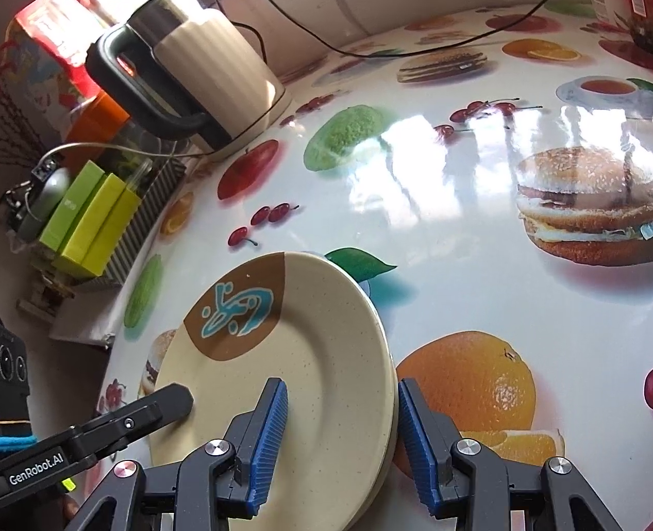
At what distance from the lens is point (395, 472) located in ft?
0.339

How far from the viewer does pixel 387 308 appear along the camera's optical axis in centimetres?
14.7

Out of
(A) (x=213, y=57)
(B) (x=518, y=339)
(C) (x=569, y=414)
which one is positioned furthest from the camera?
(A) (x=213, y=57)

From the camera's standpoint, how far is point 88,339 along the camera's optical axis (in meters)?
0.395

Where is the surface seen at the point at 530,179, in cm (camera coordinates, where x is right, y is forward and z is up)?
(10.7, 14.0, 4.9)

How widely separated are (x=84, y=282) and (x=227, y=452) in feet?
1.789

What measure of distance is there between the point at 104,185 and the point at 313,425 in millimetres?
477

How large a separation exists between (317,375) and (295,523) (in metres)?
0.058

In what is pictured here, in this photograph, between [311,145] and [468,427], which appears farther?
[311,145]

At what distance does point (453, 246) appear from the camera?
0.477ft

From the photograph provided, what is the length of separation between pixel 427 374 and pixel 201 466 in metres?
0.093

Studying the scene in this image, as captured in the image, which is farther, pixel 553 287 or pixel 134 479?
pixel 553 287

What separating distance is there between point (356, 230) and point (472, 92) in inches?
6.01

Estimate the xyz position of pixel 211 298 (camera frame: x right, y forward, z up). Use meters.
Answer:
(-0.066, 0.173, -0.018)

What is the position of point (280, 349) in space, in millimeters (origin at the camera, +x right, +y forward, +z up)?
(-21, 137, -37)

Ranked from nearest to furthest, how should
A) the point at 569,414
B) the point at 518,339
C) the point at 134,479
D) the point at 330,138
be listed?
1. the point at 134,479
2. the point at 569,414
3. the point at 518,339
4. the point at 330,138

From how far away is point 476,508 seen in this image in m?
0.046

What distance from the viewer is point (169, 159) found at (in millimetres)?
451

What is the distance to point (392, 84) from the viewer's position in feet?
0.887

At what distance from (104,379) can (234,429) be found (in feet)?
1.036

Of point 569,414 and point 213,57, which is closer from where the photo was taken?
point 569,414

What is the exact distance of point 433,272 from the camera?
0.471 feet

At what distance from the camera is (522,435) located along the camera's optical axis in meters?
0.086
